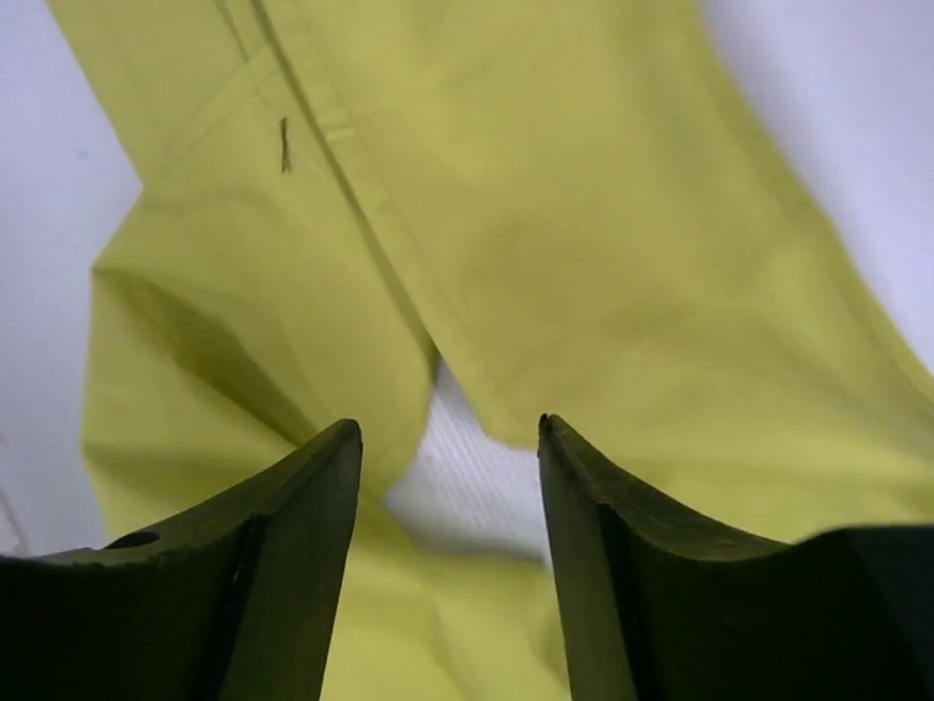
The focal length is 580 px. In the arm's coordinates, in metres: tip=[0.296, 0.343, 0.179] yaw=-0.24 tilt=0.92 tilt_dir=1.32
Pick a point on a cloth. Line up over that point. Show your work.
Cloth: at (584, 192)
Where the gripper would land: (459, 405)
Offset right in the image ≈ 0.065 m
Offset up in the image ≈ 0.106 m
Image right, in the arm's axes = (cos(yaw), sin(yaw)) = (cos(-0.24), sin(-0.24)) = (0.971, -0.238)
Image up, in the arm's axes = (-sin(yaw), cos(yaw)) = (0.238, 0.971)
Move = offset right · image right + offset up · image up = 0.065 · (0.971, -0.238) + 0.106 · (0.238, 0.971) = (0.088, 0.087) m
Goal = tip + move = (0.296, 0.343) + (0.088, 0.087) = (0.384, 0.430) m
Distance to move = √(0.088² + 0.087²) = 0.124 m
Lined up to begin with (within 0.02 m)? 0.124 ≥ 0.02, so no
